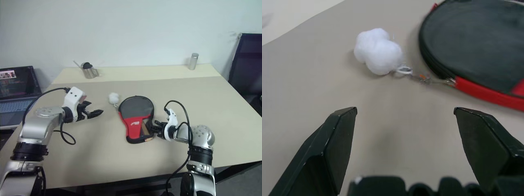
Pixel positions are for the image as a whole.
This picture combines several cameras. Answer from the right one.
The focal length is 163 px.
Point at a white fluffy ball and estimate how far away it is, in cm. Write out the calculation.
Location: (377, 51)
Endpoints: (360, 33), (394, 70)
Size in the image = sqrt((394 - 360)**2 + (70 - 33)**2) = 50 px
Physical size ~ 5.7 cm
Distance = focal length * physical size / size in the image = 163 * 5.7 / 50 = 18.6 cm
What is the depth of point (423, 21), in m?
0.22
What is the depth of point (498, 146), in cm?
6.3
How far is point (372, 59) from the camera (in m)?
0.17
